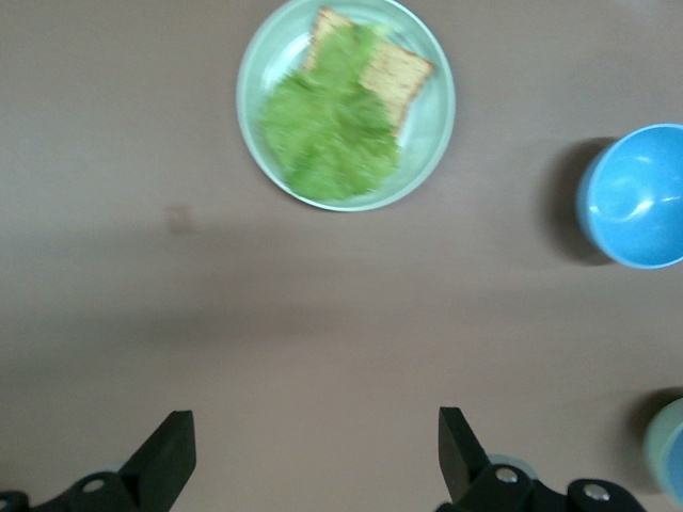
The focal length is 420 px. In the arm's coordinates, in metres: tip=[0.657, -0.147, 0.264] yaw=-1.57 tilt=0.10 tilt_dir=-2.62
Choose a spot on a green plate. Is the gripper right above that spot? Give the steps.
Green plate: pixel (279, 47)
Spot straight below the gripper: (321, 275)
Error right in the picture ≈ -0.033 m
Error up in the picture ≈ 0.219 m
Picture right, in the arm's axes = (cos(yaw), sin(yaw)) = (cos(-1.57), sin(-1.57)) = (0.001, -1.000)
Picture up, in the arm's axes = (-sin(yaw), cos(yaw)) = (1.000, 0.001)
Move = error right × picture right + error up × picture up = -0.033 × (0.001, -1.000) + 0.219 × (1.000, 0.001) = (0.219, 0.033) m
Target = tip + move = (0.657, -0.147) + (0.219, 0.033) = (0.876, -0.114) m
Length of the move = √(0.219² + 0.033²) = 0.221 m
Lined up (within 0.02 m)? 0.221 ≥ 0.02, so no
